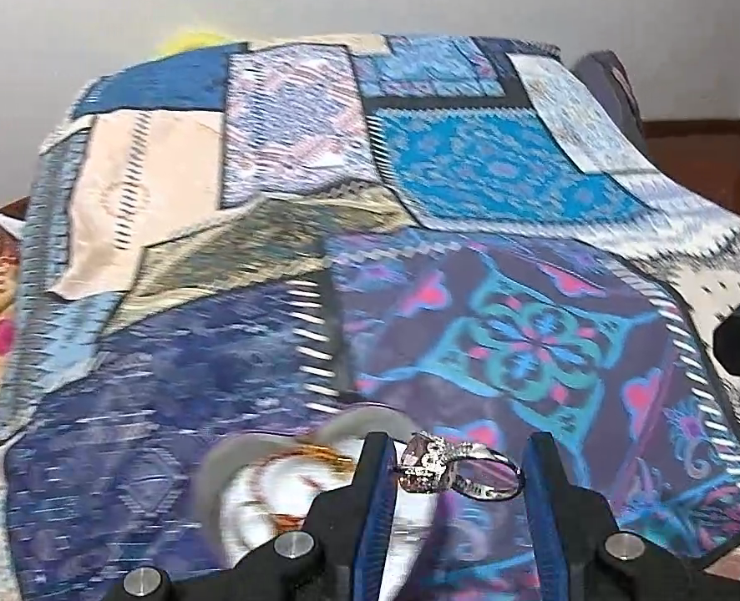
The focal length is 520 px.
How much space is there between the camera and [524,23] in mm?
1339

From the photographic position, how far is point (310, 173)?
526 millimetres

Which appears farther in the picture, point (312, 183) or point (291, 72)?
point (291, 72)

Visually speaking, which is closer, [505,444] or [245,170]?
[505,444]

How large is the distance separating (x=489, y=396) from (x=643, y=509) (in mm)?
94

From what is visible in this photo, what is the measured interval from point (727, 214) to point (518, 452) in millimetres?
393

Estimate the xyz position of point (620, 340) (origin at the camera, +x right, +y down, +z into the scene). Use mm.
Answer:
(133, 21, 251)

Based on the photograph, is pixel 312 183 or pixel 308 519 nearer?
pixel 308 519

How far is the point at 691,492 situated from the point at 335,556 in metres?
0.214

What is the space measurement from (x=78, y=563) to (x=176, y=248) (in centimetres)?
29.8

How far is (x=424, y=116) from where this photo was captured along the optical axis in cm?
59.5

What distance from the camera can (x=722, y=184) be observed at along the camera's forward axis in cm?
149.7

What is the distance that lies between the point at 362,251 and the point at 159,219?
26.8 centimetres

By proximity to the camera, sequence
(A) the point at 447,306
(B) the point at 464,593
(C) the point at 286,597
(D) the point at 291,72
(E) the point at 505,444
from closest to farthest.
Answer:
1. (C) the point at 286,597
2. (B) the point at 464,593
3. (E) the point at 505,444
4. (A) the point at 447,306
5. (D) the point at 291,72

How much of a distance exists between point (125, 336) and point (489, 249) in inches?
9.06

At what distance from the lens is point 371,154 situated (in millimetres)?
555

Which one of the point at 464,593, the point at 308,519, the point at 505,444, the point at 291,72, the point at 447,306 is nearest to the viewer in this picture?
the point at 308,519

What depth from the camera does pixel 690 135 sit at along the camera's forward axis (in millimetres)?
1711

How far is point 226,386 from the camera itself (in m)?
0.253

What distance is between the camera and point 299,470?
20.2cm

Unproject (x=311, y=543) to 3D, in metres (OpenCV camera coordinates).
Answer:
(-0.011, 0.040, 0.079)

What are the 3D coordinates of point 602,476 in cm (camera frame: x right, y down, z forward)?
(10.8, 8.4, 21.5)

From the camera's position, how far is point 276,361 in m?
0.257
